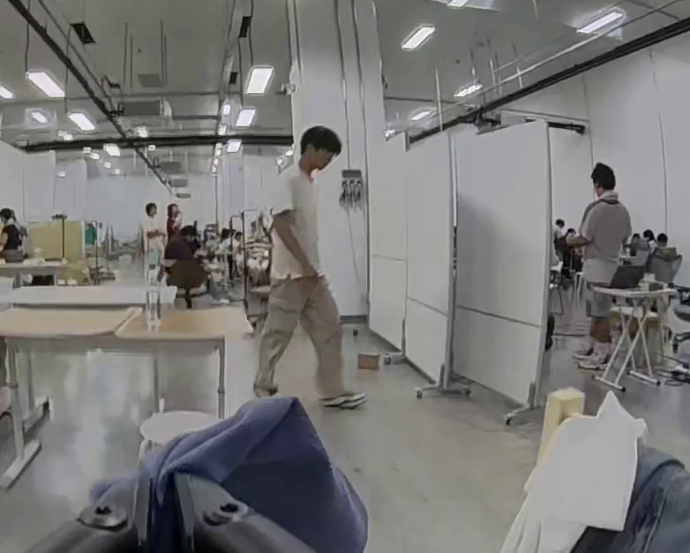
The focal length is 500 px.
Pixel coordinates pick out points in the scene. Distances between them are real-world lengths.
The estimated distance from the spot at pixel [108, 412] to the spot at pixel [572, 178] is 7.5 m.
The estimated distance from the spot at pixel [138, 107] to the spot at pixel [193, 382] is 4.9 m.
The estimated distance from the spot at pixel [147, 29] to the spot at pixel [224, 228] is 3.3 m.
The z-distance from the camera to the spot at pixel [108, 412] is 2.9 m.
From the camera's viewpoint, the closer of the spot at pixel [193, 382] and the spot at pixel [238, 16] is the spot at pixel [193, 382].
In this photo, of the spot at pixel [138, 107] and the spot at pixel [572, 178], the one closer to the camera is the spot at pixel [138, 107].
